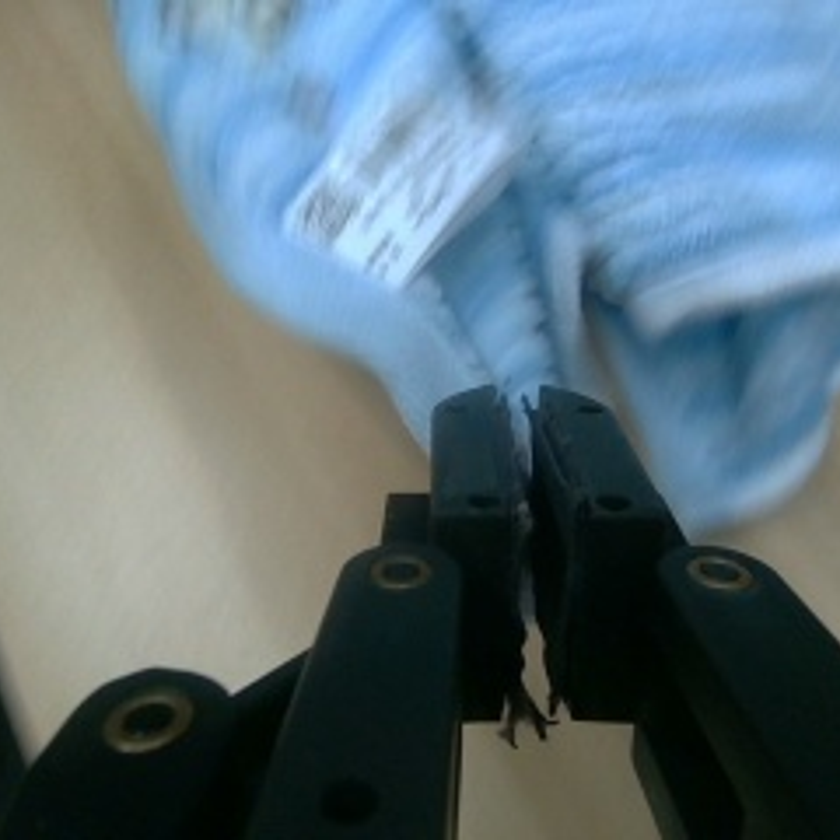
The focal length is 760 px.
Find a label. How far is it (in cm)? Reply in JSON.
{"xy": [411, 169], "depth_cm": 13.6}
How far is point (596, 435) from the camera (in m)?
0.091
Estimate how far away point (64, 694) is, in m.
0.162
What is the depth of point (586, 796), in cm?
15.2
